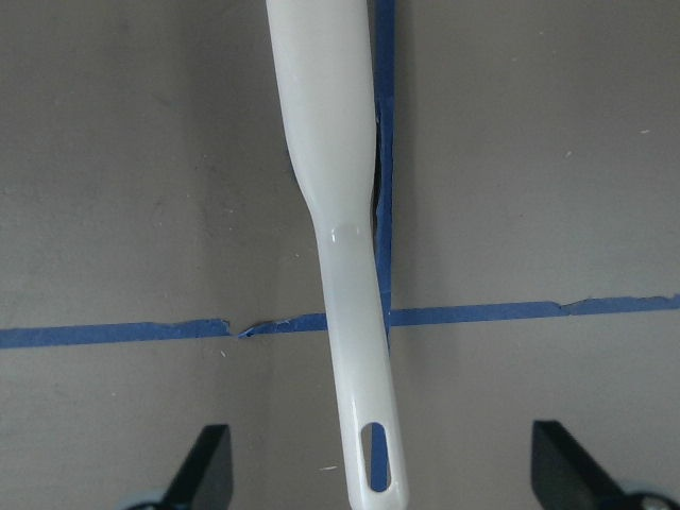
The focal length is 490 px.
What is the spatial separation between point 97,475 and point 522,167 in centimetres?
28.8

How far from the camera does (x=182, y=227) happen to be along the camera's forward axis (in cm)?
24.9

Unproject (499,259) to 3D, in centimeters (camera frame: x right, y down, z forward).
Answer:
(8.8, 0.5, 28.0)

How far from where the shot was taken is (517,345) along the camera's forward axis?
29.3 centimetres

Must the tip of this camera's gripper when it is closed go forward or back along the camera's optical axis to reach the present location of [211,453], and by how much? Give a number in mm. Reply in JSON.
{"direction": "back", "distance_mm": 34}

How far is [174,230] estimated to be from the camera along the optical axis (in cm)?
24.8

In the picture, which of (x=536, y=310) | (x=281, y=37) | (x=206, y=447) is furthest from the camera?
(x=536, y=310)

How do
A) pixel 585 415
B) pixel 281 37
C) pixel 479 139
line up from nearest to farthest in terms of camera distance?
pixel 281 37
pixel 479 139
pixel 585 415

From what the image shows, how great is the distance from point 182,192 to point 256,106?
0.186ft

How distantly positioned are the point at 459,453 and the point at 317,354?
11.2 cm

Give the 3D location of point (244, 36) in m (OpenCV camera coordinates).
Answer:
(-0.049, -0.103, 0.236)

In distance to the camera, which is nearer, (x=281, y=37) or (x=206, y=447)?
(x=206, y=447)

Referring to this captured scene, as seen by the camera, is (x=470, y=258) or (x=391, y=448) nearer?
(x=391, y=448)

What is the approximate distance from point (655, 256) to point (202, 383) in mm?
275

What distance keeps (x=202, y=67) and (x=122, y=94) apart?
0.129 feet

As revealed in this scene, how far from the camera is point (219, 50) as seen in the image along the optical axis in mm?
235

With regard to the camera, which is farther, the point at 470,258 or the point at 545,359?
the point at 545,359

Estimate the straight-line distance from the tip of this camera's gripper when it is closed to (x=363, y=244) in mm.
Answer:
78

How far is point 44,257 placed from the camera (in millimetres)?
240

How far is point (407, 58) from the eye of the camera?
0.819 feet

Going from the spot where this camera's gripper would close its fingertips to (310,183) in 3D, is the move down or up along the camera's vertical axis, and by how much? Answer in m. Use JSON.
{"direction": "up", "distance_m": 0.088}

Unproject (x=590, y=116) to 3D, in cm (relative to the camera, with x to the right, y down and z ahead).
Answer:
(13.5, -7.5, 27.2)

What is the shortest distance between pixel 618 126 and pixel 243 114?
20.7cm

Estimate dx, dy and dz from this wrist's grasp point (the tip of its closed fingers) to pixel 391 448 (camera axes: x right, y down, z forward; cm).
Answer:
(0.8, 2.0, 4.0)

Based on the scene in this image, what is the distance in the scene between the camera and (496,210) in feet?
0.900

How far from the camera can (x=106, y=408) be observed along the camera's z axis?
0.853ft

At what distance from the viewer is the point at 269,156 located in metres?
0.249
